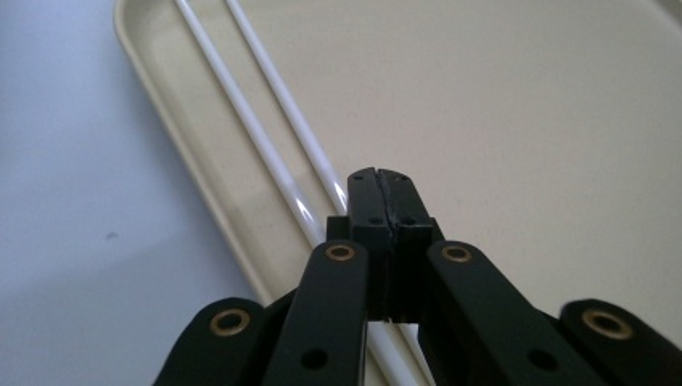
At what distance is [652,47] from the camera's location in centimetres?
24.7

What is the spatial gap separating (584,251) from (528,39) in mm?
129

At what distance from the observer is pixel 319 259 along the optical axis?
0.235 ft

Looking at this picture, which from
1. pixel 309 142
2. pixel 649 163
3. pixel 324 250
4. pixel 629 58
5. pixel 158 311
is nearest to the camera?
pixel 324 250

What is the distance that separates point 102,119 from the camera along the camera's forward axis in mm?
115

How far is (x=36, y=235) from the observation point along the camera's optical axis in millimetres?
96

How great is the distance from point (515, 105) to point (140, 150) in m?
0.170

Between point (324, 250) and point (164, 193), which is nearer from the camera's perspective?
point (324, 250)

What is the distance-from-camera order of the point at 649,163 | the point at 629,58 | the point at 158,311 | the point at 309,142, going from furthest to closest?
1. the point at 629,58
2. the point at 649,163
3. the point at 309,142
4. the point at 158,311

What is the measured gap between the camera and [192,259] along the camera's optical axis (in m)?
0.105

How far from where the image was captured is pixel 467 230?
136 millimetres

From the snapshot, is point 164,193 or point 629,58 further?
point 629,58

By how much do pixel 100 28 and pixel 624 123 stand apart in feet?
0.860

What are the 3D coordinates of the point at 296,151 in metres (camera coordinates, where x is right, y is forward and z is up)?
(-0.016, 0.127, 0.015)

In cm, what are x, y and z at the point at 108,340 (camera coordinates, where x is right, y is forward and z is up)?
(-6.1, 9.1, -3.9)

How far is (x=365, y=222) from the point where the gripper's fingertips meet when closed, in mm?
33

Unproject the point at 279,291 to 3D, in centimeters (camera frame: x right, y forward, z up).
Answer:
(-1.9, 10.5, -3.0)

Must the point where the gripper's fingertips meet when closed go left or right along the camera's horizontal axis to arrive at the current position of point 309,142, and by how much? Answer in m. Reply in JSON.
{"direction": "left", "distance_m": 0.021}

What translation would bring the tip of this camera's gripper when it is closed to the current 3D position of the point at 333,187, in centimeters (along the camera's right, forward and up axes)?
(-1.2, 1.1, 1.0)

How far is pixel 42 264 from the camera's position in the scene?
94 millimetres

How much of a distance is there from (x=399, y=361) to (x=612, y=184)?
147 millimetres

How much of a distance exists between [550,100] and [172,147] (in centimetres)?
18.7

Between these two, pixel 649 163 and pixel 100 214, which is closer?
pixel 100 214

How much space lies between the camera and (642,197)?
0.176m

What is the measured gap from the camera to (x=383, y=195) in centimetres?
9.4

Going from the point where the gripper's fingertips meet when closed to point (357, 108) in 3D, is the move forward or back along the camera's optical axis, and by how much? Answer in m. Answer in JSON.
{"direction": "forward", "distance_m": 0.031}
